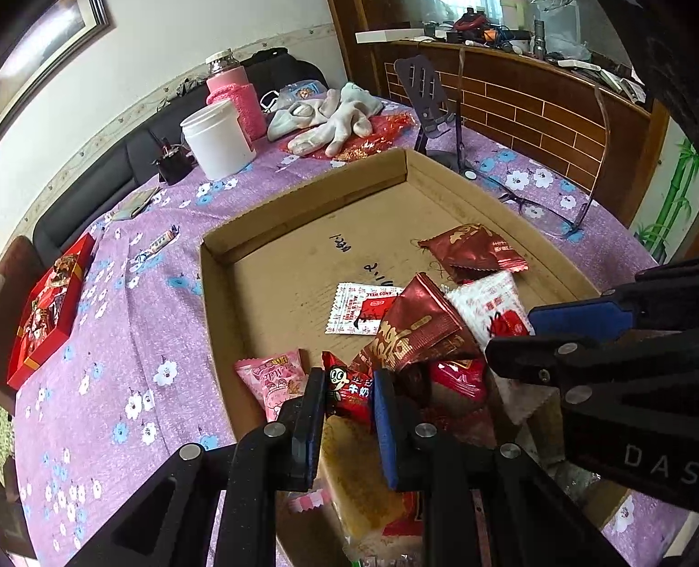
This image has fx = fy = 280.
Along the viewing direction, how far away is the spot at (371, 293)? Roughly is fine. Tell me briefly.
It's roughly 18 centimeters from the lens.
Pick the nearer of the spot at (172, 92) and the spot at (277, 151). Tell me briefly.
The spot at (277, 151) is nearer the lens.
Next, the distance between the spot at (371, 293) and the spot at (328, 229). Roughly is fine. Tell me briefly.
approx 9 centimeters
